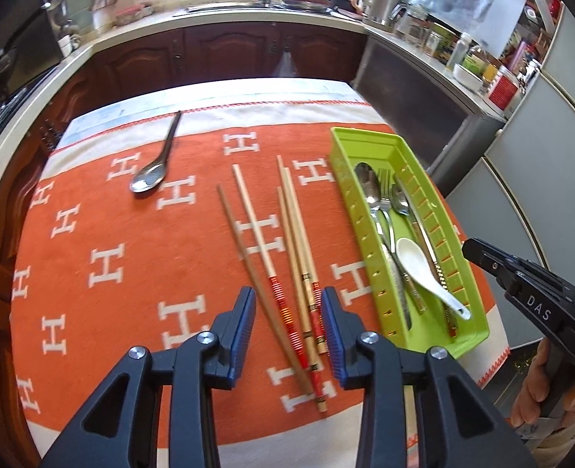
Operator: Is the camera more than 50 centimeters away from the orange cloth @ <102, 233>? Yes or no?
Robot: no
Operator: How far away does the white ceramic spoon @ <418, 264> sit from the point where this was shot? Tell me briefly.
Robot: About 23.7 centimeters.
Operator: Where along the depth axis is the lone metal spoon @ <152, 171>, counting from the camera? Tell me briefly.
Robot: It's 25.5 centimeters away.
Operator: Measure how far pixel <308, 129> and the orange cloth @ <102, 233> are from each other. Tell me briefly.
Robot: I get 32.4 centimeters.
Operator: closer one? pixel <436, 78> / the loose chopsticks @ <291, 256>
Tell me briefly.
Robot: Closer: the loose chopsticks @ <291, 256>
Operator: What's the camera's distance to pixel <308, 129>? Tell me briefly.
Robot: 34.5 centimeters from the camera.
Operator: i need the depth for pixel <455, 300>
Tell me briefly.
Robot: It's roughly 19.7 centimeters from the lens.
